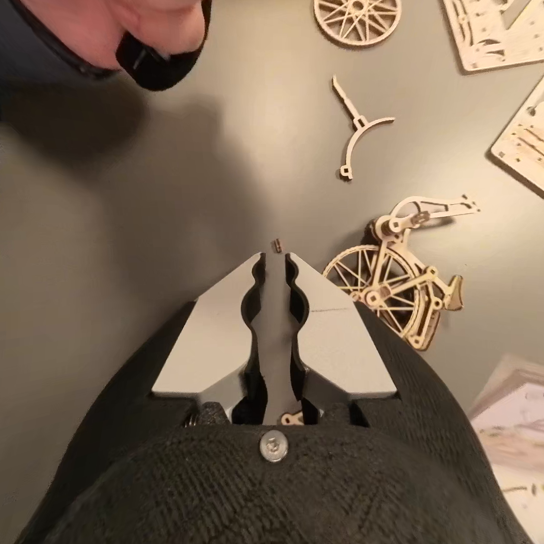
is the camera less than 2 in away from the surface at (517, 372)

no

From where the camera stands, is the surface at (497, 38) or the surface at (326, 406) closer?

the surface at (326, 406)

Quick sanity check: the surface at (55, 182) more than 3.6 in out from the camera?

yes

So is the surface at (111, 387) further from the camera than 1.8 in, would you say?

yes

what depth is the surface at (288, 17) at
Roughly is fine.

8 in

